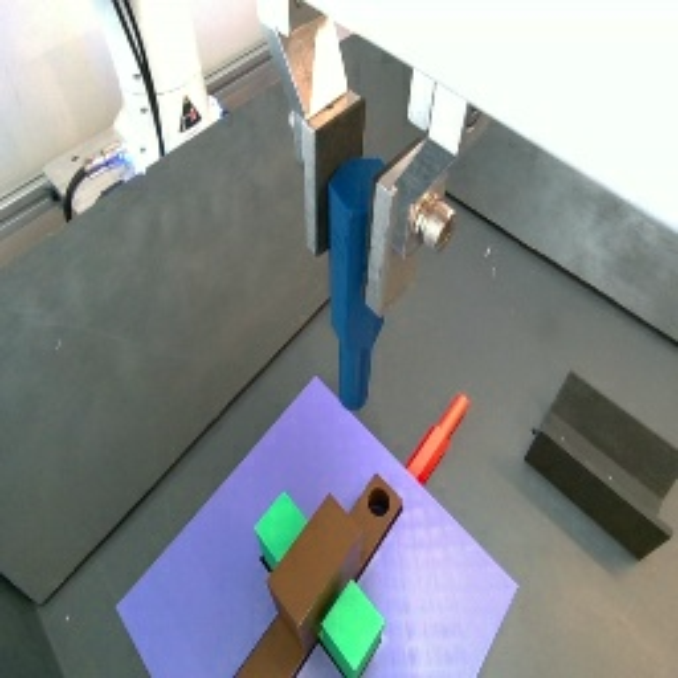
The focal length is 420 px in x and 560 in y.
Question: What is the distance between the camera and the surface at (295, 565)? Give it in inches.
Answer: 10.5 inches

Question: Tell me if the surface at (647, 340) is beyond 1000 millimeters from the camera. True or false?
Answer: False

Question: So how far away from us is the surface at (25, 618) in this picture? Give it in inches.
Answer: 14.2 inches

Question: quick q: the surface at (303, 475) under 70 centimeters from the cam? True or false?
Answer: True

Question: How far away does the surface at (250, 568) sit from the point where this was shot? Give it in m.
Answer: 0.341 meters

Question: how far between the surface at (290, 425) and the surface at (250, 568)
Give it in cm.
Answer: 10.5 centimeters

